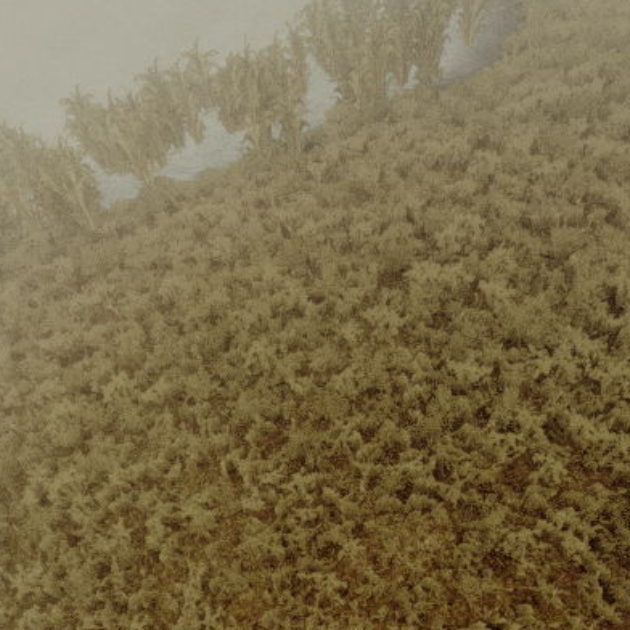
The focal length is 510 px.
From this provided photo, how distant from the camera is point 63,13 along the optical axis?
2408cm

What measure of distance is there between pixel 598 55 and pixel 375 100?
498 cm

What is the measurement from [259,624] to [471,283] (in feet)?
21.9

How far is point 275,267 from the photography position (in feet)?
32.8

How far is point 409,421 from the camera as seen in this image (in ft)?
26.2

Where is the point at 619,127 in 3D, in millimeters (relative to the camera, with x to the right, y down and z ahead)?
(5987, -3634, 11839)

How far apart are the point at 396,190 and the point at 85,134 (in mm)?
8037

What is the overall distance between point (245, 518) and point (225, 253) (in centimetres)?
554

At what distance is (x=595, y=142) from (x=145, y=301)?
358 inches

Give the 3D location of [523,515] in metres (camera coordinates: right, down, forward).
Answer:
(2.71, 2.67, 6.92)

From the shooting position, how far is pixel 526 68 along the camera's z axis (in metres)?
14.0

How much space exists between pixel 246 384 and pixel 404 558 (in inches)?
146

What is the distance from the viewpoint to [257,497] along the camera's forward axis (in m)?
7.19

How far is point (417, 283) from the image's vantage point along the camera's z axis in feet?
30.9

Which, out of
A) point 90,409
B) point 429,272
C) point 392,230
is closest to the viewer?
point 90,409

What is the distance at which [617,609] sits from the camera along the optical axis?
611 centimetres

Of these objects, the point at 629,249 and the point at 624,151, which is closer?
the point at 629,249

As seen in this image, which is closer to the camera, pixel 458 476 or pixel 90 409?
pixel 458 476

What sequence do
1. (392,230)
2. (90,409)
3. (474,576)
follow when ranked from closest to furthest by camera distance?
(474,576) < (90,409) < (392,230)

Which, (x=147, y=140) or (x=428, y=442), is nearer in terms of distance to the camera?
(x=428, y=442)

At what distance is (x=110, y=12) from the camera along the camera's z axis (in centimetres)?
2319

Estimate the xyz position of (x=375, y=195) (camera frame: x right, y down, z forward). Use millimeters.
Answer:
(1179, -2439, 11516)

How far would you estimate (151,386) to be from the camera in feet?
28.7
